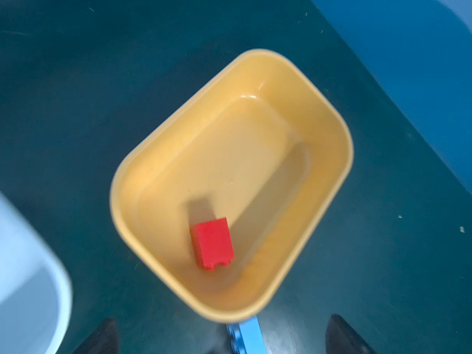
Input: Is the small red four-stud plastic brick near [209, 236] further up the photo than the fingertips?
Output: Yes.
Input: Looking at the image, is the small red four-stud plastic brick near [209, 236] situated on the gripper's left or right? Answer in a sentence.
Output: The small red four-stud plastic brick near [209, 236] lies to the gripper's left.
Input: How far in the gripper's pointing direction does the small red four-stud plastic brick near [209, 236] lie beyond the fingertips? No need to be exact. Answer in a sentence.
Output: Only counting the approach direction, the small red four-stud plastic brick near [209, 236] is forward of the fingertip plane by 13 centimetres.
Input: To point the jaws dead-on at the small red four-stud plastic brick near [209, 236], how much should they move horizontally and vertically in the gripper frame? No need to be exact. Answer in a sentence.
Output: The in-plane displacement from the gripper axis to the small red four-stud plastic brick near [209, 236] amounts to 1 centimetre to the left and 8 centimetres down.
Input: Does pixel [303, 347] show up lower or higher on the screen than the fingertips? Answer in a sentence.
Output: Pixel [303, 347] is lower in the image.
